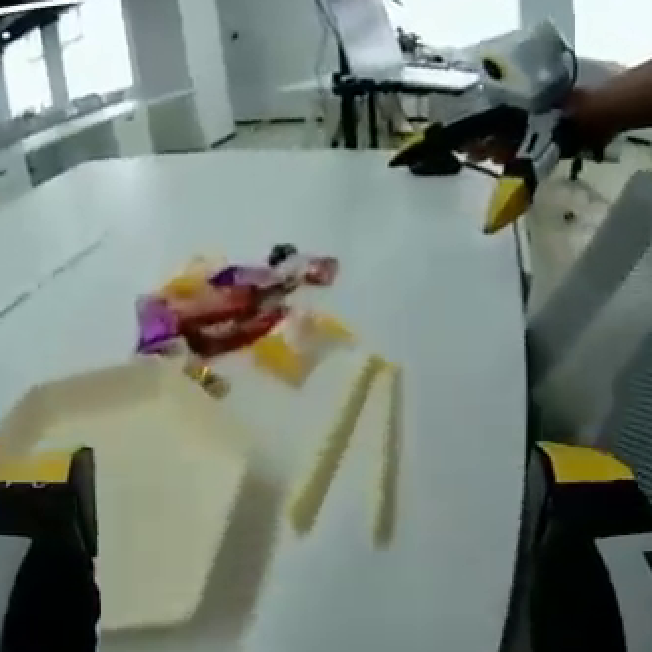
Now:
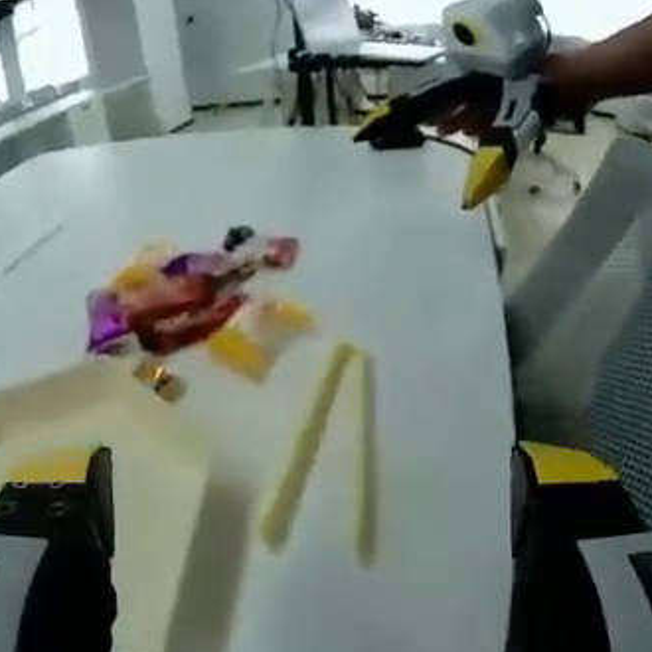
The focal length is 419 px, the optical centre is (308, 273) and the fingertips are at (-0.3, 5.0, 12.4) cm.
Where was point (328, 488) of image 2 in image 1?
[354, 483]
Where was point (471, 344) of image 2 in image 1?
[493, 362]
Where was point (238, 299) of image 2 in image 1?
[280, 311]
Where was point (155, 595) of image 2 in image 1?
[188, 569]
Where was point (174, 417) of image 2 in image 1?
[219, 413]
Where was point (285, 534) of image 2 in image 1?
[312, 521]
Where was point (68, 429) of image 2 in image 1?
[114, 420]
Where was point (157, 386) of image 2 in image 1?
[204, 384]
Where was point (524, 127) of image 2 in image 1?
[544, 159]
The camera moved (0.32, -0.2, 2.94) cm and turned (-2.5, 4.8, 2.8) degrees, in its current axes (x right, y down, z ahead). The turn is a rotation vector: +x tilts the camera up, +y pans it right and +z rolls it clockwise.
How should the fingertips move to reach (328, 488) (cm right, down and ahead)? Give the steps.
Same point in image 1: (354, 483)
Lens distortion: noticeable, but triangulation still works here
Without the rotation = (354, 483) rotated by (2.5, -4.8, -2.8) degrees = (328, 458)
Parallax in y = 458 - 488 = -30 px
Pixels from centre = 458 - 273 = 185 px
Depth = (focal length * move down - pixels from centre * move ahead) / parallax = (419 * (-0.2) - 185 * 2.94) / (-30) = (-83.8 - 543.9) / (-30) = -627.7 / (-30) = 20.9 cm
Right of the camera ~ 1.1 cm
Down from the camera ~ 11.9 cm
Offset = (right, down, depth) - fingertips = (1.1, 11.9, 20.9) - (-0.3, 5.0, 12.4) = (1.4, 6.9, 8.5) cm
Between the fingers? no
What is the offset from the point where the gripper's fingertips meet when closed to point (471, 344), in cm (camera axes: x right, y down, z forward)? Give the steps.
Same point in image 1: (493, 362)
Lens distortion: too large to triangulate
Estimated depth ~ 28.2 cm
Right of the camera ~ 11.7 cm
Down from the camera ~ 5.1 cm
Offset = (right, down, depth) - fingertips = (11.7, 5.1, 28.2) - (-0.3, 5.0, 12.4) = (12.0, 0.1, 15.8) cm
Between the fingers? no
